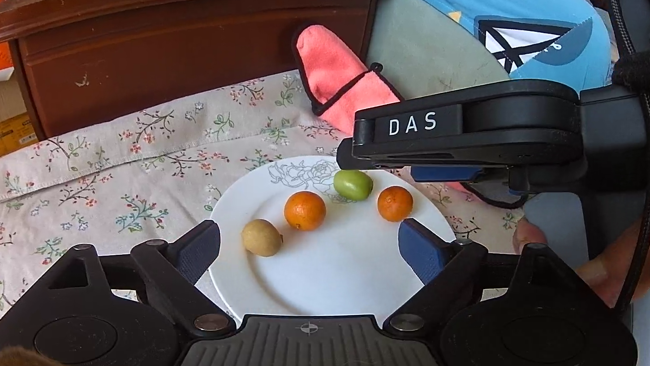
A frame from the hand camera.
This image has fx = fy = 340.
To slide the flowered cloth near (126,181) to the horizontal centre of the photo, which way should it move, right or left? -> Right.
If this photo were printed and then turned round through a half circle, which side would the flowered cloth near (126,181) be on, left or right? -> Right.
